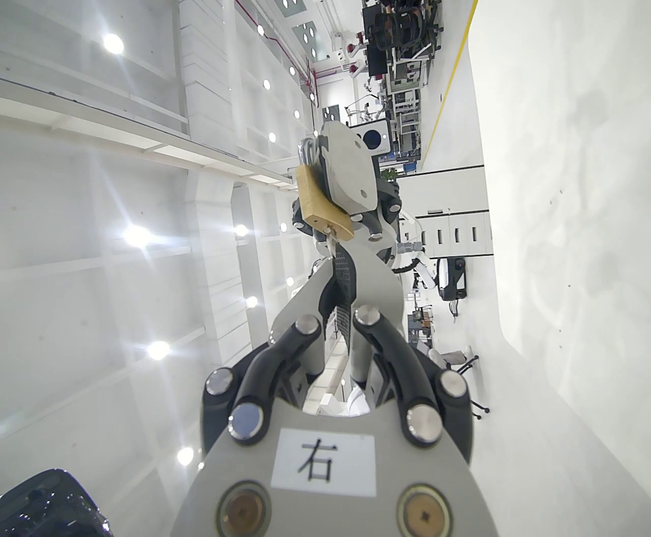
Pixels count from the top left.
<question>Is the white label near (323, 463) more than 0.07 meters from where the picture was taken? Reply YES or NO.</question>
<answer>NO</answer>
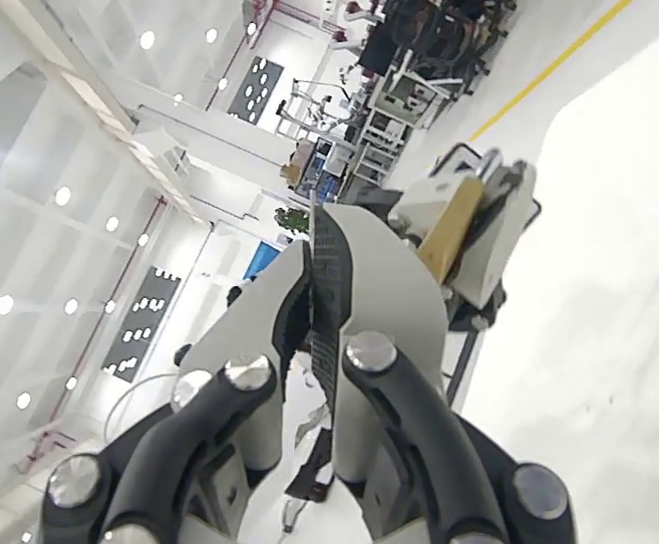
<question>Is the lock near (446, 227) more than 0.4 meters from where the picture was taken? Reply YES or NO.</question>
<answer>NO</answer>
